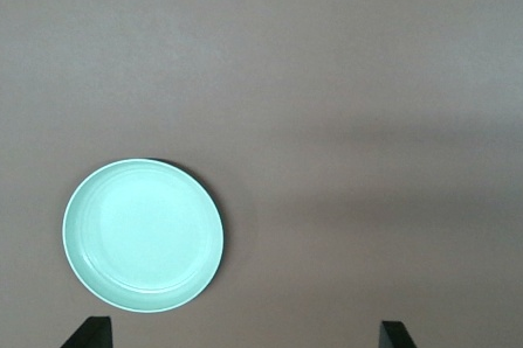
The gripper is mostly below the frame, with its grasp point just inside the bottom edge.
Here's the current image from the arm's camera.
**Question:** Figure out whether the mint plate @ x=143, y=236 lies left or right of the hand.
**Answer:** Left.

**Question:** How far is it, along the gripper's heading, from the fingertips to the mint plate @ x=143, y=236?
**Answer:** Close to 41.5 cm.

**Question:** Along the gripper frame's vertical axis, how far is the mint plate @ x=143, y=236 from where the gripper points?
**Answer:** Move 5.7 cm down.

